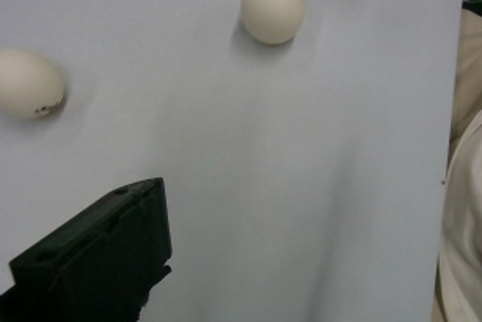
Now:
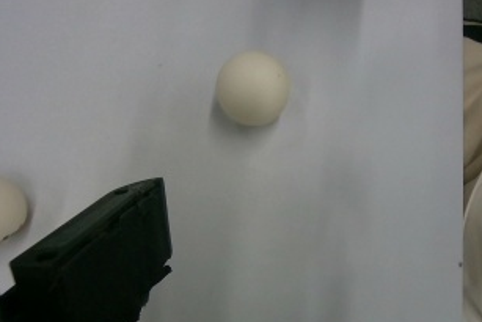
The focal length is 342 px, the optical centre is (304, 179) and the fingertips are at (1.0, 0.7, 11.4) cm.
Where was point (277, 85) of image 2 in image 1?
[293, 4]
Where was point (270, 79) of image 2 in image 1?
out of view
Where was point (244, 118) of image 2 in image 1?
[261, 34]
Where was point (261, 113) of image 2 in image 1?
[277, 31]
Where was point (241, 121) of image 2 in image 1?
[258, 37]
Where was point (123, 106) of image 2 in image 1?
[156, 19]
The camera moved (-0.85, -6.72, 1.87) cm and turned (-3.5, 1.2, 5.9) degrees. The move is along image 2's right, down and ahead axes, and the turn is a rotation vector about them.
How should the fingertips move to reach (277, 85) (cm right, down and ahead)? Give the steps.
Same point in image 1: (293, 4)
Lens distortion: small
With the camera's turn undone = (293, 4) rotated by (3.5, -1.2, -5.9) degrees = (266, -21)
Parallax in y = -21 - 85 = -106 px
Pixels from centre = -21 - 179 = -200 px
Depth = (focal length * move down - pixels from centre * move ahead) / parallax = (342 * (-6.72) - (-200) * 1.87) / (-106) = (-2298.24 - (-374)) / (-106) = -1924.24 / (-106) = 18.2 cm
Right of the camera = (x - centre x) * depth / focal length = (277 - 304) * 18.2 / 342 = -1.4 cm
Down from the camera = (y - centre y) * depth / focal length = (85 - 179) * 18.2 / 342 = -5.0 cm
Offset = (right, down, depth) - fingertips = (-1.4, -5.0, 18.2) - (1.0, 0.7, 11.4) = (-2.4, -5.7, 6.8) cm
Between the fingers? no
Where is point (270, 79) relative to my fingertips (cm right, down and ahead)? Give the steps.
Same point in image 1: out of view, so can't triangulate
Estimated depth: about 17.5 cm
Right of the camera = (x - centre x) * depth / focal length = (270 - 304) * 17.5 / 342 = -1.7 cm
Down from the camera = (y - centre y) * depth / focal length = (79 - 179) * 17.5 / 342 = -5.1 cm
Offset = (right, down, depth) - fingertips = (-1.7, -5.1, 17.5) - (1.0, 0.7, 11.4) = (-2.7, -5.8, 6.1) cm
Between the fingers? no
